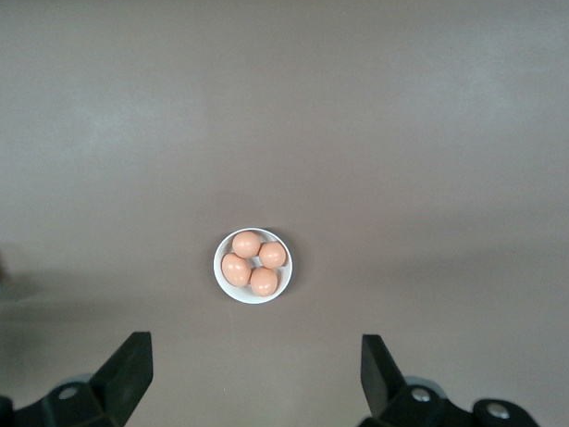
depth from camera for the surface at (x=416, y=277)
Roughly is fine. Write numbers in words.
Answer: twenty-three inches
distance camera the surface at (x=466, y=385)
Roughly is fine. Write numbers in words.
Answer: twenty-five inches
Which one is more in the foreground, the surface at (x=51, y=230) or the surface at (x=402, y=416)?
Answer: the surface at (x=402, y=416)
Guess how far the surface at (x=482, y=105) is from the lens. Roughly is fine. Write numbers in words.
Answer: twenty-one inches
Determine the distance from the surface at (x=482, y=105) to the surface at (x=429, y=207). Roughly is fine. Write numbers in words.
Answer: seven inches
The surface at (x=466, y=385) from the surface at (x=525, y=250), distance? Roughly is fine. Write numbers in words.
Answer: ten inches
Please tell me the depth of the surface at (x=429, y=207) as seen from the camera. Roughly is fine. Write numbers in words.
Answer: twenty-two inches
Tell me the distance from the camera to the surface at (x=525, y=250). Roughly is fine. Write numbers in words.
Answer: twenty-three inches
